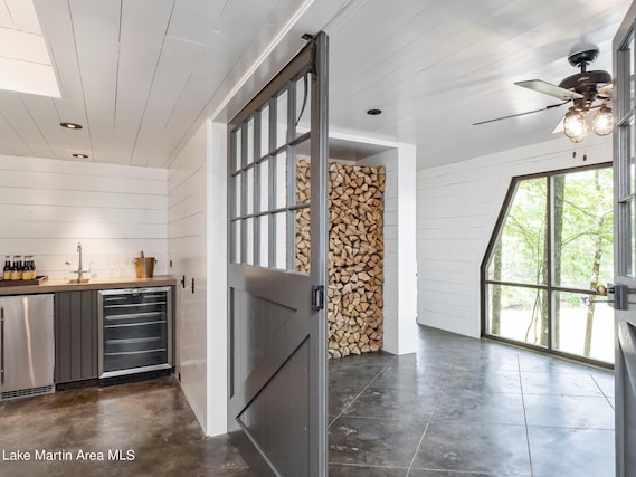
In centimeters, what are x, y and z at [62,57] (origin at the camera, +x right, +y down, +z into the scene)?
(-121, -86, 184)

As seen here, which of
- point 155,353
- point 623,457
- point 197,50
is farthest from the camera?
point 155,353

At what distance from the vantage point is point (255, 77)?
1943mm

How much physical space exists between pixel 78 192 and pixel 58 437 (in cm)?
254

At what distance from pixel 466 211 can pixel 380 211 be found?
144 cm

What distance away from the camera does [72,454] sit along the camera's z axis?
7.94ft

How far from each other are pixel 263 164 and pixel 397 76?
1.08 metres

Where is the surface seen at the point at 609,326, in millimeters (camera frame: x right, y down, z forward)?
(2874, 869, 3861)

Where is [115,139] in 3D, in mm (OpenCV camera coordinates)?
(-1691, -832, 3246)

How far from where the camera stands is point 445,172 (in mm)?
5493

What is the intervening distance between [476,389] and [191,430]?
2.34 metres

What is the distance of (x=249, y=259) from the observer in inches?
93.8

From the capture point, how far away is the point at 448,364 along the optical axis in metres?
4.03

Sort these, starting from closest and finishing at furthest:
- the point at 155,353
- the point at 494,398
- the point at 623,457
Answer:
1. the point at 623,457
2. the point at 494,398
3. the point at 155,353

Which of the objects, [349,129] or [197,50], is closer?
[197,50]

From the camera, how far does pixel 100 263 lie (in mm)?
4245

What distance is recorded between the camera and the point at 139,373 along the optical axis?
12.3 feet

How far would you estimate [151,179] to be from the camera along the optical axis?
4.50m

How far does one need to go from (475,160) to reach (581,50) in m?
2.92

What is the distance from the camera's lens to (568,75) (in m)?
2.59

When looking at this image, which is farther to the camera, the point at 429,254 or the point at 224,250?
the point at 429,254

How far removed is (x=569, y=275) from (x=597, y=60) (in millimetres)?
2617

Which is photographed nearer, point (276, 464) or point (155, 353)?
point (276, 464)
